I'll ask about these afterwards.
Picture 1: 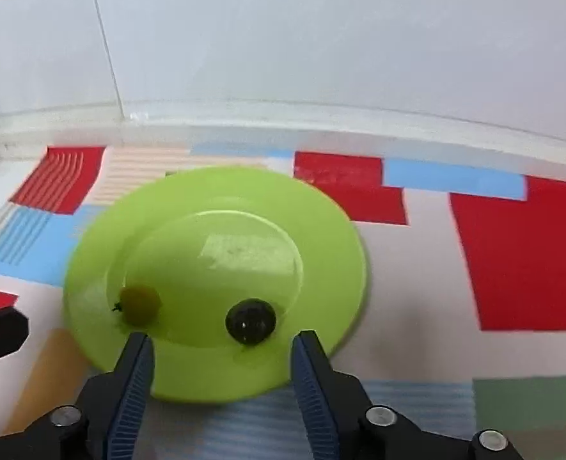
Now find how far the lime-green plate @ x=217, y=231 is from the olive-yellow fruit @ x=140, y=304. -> About 3.8 inches apart.
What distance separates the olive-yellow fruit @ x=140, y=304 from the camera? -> It's 9.3 inches away.
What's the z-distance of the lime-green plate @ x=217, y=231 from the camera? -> I'd say 12.3 inches.
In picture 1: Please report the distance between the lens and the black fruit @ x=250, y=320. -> Estimated at 8.9 inches.
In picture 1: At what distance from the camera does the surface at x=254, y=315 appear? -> I'd say 9.0 inches.
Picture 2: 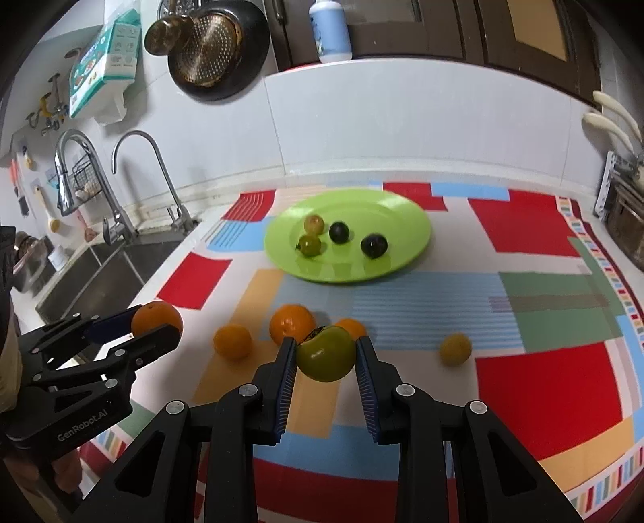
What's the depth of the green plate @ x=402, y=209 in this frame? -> The depth is 13.1 inches.
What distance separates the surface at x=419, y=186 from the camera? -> The depth is 15.3 inches.
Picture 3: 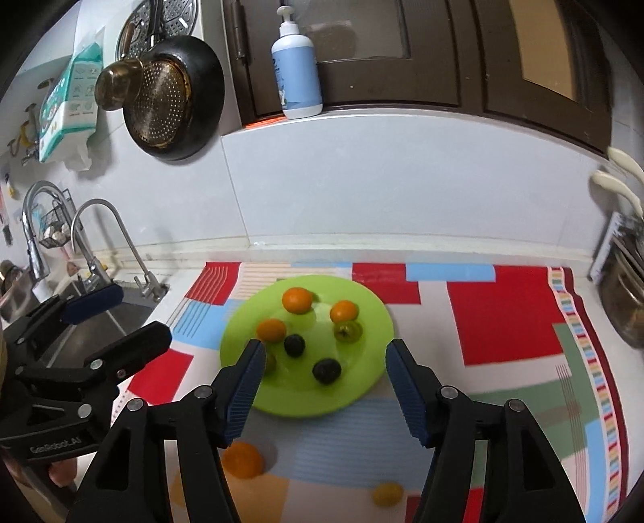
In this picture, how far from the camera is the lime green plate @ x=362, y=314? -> It's about 12.5 inches away.
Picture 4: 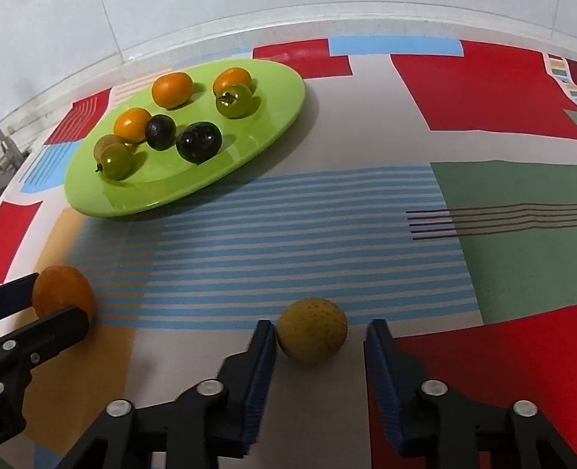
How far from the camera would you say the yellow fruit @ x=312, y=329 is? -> The camera is 4.3 inches from the yellow fruit @ x=312, y=329.
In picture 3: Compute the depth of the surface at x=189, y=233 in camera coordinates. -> Depth: 17.6 inches.
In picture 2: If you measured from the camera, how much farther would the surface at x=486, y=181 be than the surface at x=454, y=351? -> 7.6 inches, approximately.
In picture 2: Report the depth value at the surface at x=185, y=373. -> Maybe 7.9 inches.
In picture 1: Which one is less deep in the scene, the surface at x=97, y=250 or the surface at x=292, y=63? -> I'd say the surface at x=97, y=250.
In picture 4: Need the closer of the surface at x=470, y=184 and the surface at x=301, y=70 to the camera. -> Going with the surface at x=470, y=184.
